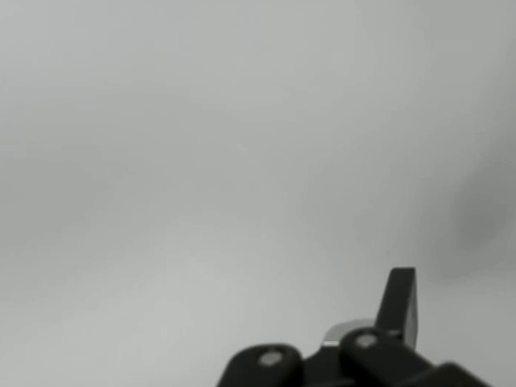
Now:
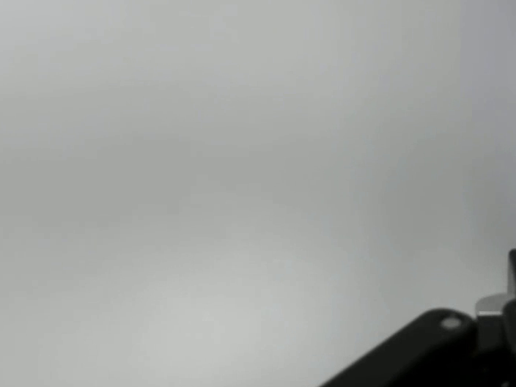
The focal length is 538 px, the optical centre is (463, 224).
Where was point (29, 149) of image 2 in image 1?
[63, 97]
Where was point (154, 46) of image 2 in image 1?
[207, 12]
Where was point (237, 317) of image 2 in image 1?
[254, 291]
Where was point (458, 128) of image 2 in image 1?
[509, 140]
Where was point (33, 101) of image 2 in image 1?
[73, 50]
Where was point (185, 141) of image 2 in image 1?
[226, 112]
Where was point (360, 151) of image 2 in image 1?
[405, 148]
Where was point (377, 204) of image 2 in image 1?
[412, 203]
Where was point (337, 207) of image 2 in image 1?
[371, 200]
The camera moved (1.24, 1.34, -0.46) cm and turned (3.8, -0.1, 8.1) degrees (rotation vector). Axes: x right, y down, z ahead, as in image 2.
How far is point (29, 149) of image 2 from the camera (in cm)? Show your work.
Match in image 1: (63, 97)
Lens distortion: small
Corrected for the turn = (63, 97) rotated by (-3.8, 0.1, -8.1) degrees = (57, 191)
Shift in y = 191 - 149 = 42 px
Pixels from centre = 191 - 224 = -33 px
Depth = (focal length * move down - pixels from centre * move ahead) / shift = (538 * 1.34 - (-33) * (-0.46)) / 42 = (720.92 - 15.18) / 42 = 705.74 / 42 = 16.8 cm
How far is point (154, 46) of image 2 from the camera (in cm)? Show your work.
Match in image 1: (207, 12)
Lens distortion: small
Corrected for the turn = (207, 12) rotated by (-3.8, 0.1, -8.1) degrees = (189, 89)
Shift in y = 89 - 46 = 43 px
Pixels from centre = 89 - 224 = -135 px
Depth = (focal length * move down - pixels from centre * move ahead) / shift = (538 * 1.34 - (-135) * (-0.46)) / 43 = (720.92 - 62.1) / 43 = 658.82 / 43 = 15.3 cm
